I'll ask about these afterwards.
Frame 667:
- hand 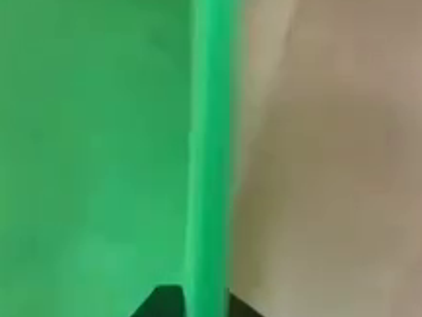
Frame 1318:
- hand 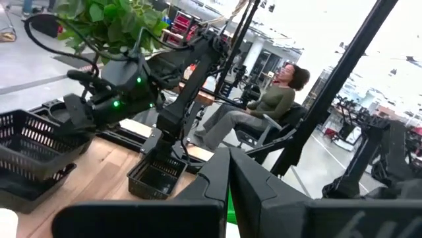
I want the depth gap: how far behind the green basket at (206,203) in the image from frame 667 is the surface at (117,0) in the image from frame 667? about 75 millimeters
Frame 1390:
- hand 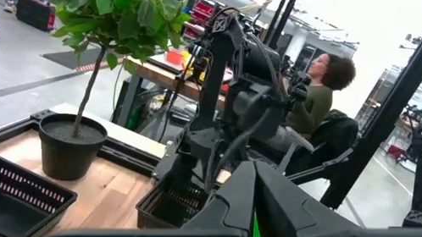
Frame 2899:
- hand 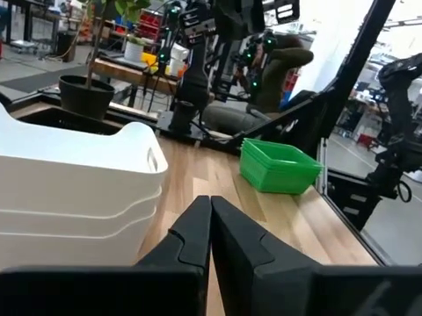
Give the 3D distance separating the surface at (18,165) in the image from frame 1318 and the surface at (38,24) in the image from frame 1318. about 5206 millimeters
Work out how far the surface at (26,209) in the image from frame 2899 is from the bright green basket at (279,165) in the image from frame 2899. about 457 millimeters
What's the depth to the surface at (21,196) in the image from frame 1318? about 376 millimeters
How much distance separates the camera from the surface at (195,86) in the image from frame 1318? about 554 millimeters
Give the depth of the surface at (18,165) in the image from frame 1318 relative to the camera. about 396 millimeters
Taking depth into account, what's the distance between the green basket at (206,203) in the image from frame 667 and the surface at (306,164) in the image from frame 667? about 80 millimeters
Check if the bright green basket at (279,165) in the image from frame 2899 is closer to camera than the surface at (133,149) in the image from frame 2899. no
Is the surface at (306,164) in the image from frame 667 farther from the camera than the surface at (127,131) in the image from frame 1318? no
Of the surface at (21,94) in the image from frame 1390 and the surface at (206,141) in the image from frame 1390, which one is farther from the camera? the surface at (21,94) in the image from frame 1390
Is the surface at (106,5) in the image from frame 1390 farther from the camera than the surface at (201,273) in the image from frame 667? yes
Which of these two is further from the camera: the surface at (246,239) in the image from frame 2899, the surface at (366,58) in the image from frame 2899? the surface at (366,58) in the image from frame 2899
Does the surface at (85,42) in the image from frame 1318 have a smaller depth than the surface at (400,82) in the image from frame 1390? yes
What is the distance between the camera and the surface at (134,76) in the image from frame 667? about 157 millimeters
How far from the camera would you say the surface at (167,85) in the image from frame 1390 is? about 1714 millimeters
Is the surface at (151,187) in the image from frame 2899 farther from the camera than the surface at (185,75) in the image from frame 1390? no
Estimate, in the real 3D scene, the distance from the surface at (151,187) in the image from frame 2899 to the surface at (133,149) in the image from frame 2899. about 117 millimeters
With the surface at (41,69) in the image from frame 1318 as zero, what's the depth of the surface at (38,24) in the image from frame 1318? about 1247 millimeters
